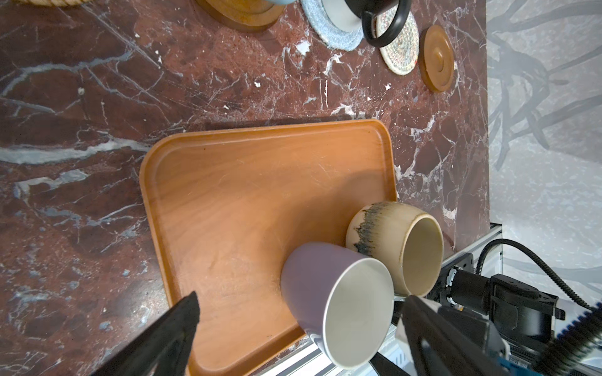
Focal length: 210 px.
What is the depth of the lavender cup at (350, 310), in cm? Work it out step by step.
Physical span ~ 11.3 cm
Edge pixels: (280, 284), (389, 325)
Span in pixels = sqrt((389 - 280)**2 + (325 - 284)**2) = 116 px
Depth = focal length * physical span / span in pixels = 210 * 11.3 / 116 = 20.5 cm
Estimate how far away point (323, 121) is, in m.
0.27
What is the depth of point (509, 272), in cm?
60.1
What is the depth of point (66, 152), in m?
0.15
